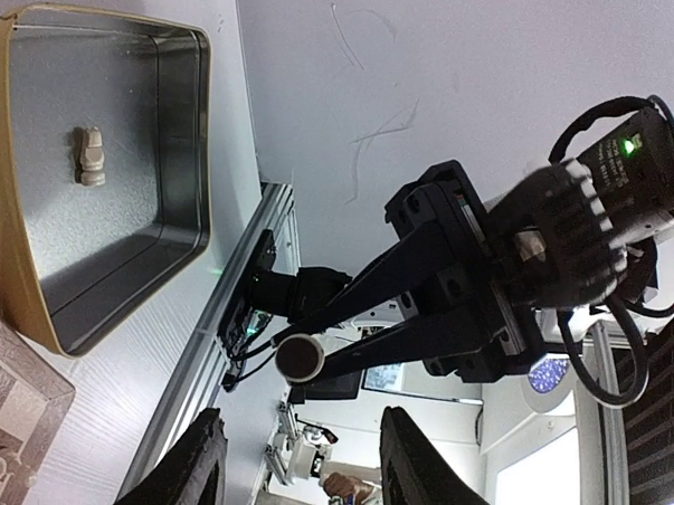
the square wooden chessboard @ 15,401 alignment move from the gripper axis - 16 cm left, 7 cm down
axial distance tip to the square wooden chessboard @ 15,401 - 4 cm
